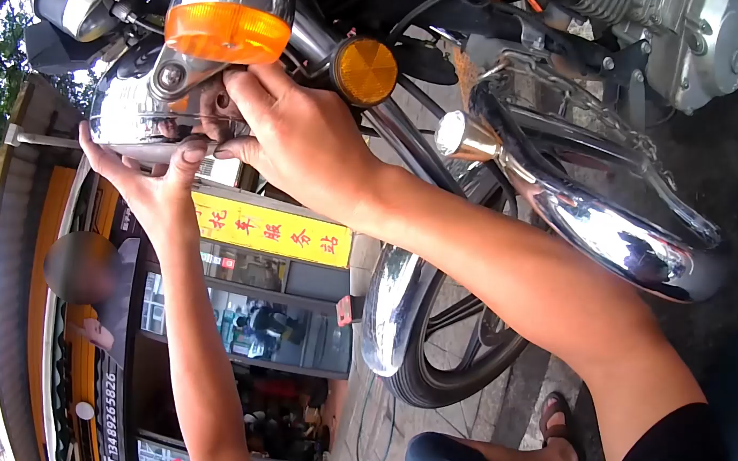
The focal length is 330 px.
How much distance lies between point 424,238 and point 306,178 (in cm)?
9.0

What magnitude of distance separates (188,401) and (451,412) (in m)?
1.22

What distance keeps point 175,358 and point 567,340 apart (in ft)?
1.16

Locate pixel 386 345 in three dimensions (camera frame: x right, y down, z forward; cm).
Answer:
(2.8, 17.9, 49.5)

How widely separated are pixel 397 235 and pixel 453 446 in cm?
50.8

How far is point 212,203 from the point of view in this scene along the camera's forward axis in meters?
2.55

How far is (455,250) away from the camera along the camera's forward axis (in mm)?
220

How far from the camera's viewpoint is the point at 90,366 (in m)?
1.84

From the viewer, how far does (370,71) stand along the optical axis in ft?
0.76

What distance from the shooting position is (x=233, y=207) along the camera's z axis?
2.65 metres

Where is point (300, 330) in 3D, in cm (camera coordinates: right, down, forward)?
(-90.9, 134.6, 422.9)

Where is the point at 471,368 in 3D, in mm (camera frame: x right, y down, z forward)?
(244, 323, 701)

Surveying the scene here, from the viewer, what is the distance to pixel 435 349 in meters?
1.41

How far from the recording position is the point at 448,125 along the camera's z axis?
0.16m

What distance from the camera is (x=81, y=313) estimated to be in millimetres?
1904

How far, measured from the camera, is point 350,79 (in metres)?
0.23
